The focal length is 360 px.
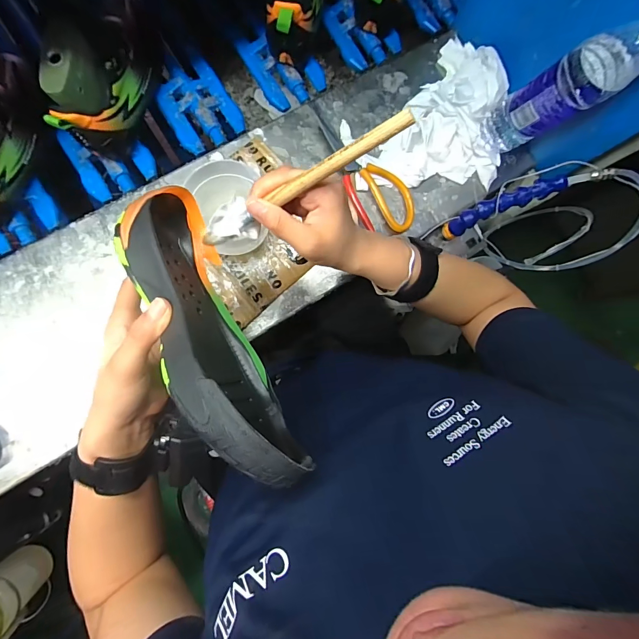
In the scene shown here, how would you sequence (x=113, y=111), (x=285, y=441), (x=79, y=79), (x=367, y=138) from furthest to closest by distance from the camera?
(x=113, y=111) > (x=79, y=79) > (x=285, y=441) > (x=367, y=138)

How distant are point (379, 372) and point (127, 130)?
1.463 feet

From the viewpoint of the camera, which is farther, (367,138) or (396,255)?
(396,255)

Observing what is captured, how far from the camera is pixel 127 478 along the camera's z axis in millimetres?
276

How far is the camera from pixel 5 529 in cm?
50.2

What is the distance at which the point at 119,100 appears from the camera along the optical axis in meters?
0.432

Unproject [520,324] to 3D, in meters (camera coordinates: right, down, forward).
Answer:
(0.178, 0.005, 0.317)

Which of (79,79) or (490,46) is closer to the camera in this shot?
(79,79)

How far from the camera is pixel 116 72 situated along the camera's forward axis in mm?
425

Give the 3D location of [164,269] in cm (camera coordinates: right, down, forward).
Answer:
(-10.6, -3.4, 24.4)

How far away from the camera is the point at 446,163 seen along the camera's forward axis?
512mm

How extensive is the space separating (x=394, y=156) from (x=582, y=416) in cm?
40.9

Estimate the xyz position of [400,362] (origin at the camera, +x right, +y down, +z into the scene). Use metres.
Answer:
(0.076, 0.040, 0.333)

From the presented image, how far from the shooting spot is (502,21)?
0.469 meters

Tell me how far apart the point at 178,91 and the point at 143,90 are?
2.38 inches

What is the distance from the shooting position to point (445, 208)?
517mm

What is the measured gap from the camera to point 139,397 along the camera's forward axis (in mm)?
256

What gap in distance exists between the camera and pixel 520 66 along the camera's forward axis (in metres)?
0.479

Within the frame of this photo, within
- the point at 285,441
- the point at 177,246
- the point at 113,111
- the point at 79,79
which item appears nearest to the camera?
the point at 285,441

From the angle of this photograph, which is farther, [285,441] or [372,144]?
[285,441]

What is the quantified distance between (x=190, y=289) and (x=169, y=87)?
38.9 cm

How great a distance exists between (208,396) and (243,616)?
12.1 centimetres

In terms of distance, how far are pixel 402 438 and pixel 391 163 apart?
402mm
